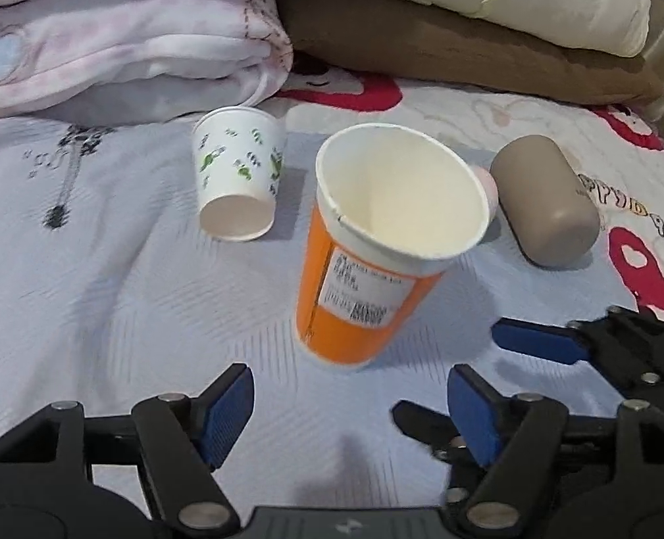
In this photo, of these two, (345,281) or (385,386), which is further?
(385,386)

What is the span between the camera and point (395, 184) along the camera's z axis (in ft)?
0.821

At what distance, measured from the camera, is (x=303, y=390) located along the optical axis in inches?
11.40

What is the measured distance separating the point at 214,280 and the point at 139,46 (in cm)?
21.1

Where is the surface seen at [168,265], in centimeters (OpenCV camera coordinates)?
(-11.1, -0.3, 32.0)

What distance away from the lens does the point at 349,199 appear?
0.241 m

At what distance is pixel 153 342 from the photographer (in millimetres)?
283

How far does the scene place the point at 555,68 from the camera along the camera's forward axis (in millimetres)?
614

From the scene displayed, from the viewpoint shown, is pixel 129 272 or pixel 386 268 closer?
pixel 386 268

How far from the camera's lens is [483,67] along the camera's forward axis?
0.589 metres

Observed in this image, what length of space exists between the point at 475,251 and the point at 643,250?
28.7 cm

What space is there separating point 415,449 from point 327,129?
0.329 metres

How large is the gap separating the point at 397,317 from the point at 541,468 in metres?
0.177

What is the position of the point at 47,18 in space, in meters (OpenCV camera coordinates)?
(-0.242, -0.209, 0.323)

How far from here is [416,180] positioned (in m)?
0.249

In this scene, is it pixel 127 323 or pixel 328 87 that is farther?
pixel 328 87

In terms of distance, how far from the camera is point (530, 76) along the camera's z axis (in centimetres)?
61.3
